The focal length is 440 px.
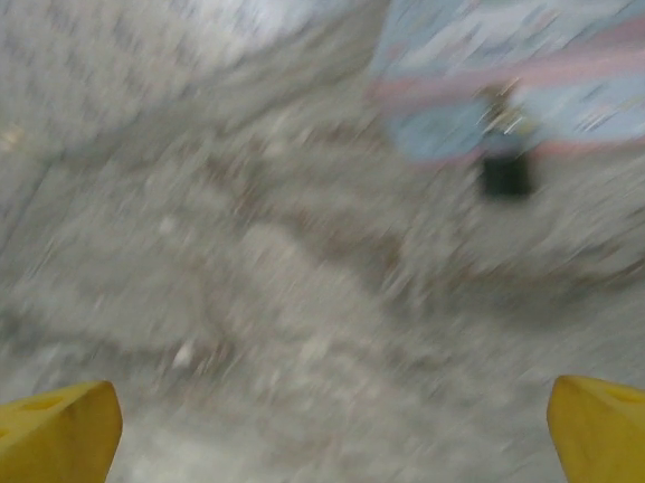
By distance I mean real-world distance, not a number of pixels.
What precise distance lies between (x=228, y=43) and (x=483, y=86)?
18.61 inches

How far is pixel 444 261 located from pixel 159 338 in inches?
10.57

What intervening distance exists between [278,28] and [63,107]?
431 mm

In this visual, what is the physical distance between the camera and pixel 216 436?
1.025 ft

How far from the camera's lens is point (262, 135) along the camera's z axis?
48.3cm

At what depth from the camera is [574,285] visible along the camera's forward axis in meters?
0.23

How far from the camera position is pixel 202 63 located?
65.1 centimetres

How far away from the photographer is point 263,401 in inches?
12.02

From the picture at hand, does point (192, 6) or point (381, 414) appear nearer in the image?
point (381, 414)

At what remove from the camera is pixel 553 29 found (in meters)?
0.23

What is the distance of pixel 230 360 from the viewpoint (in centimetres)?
34.1

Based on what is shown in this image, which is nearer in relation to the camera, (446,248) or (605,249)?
(605,249)

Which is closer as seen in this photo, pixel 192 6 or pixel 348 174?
pixel 348 174

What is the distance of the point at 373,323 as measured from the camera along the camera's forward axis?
29.0cm

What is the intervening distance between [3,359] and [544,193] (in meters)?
0.62

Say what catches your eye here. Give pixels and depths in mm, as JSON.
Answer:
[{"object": "tin", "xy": [530, 67], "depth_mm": 231}, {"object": "padlock", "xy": [504, 172], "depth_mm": 269}]

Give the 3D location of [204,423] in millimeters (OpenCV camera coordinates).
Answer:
(-88, 134, 325)

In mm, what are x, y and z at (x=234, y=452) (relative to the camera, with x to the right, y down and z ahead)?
(-60, 143, 298)
